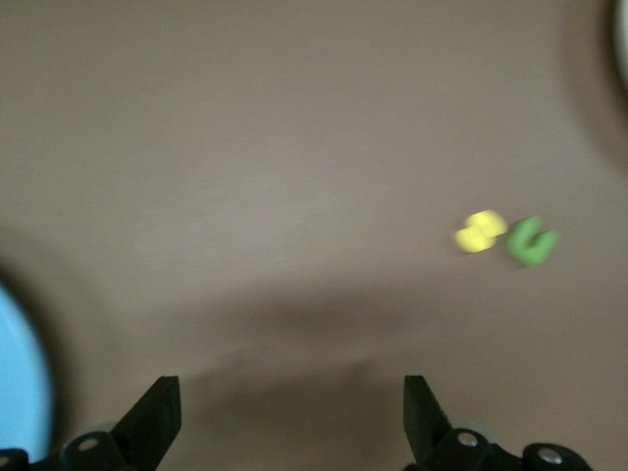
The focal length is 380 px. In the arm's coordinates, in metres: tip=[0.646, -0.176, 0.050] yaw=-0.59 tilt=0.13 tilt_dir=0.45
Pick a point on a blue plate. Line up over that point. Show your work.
Blue plate: at (26, 402)
Where the gripper would land: (293, 348)
Error right in the image ≈ -0.139 m
Error up in the image ≈ -0.019 m
Image right, in the arm's axes = (cos(yaw), sin(yaw)) = (cos(-0.59), sin(-0.59)) = (0.831, -0.556)
Image up, in the arm's axes = (-sin(yaw), cos(yaw)) = (0.556, 0.831)
Move = error right × image right + error up × image up = -0.139 × (0.831, -0.556) + (-0.019) × (0.556, 0.831) = (-0.126, 0.061) m
New position = tip + move = (0.646, -0.176) + (-0.126, 0.061) = (0.520, -0.115) m
Length of the move = √((-0.126)² + 0.061²) = 0.140 m
Lined up to begin with (within 0.02 m)? 0.140 ≥ 0.02, so no
